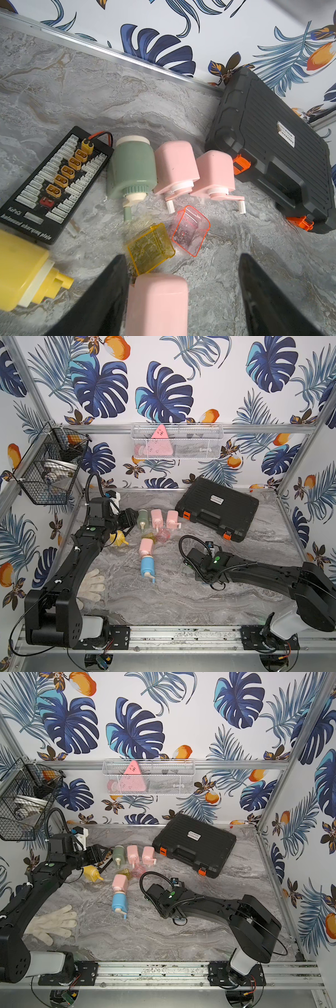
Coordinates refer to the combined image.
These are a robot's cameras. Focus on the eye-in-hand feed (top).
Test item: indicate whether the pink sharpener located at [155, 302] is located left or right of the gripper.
left
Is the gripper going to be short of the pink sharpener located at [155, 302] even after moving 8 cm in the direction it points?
no
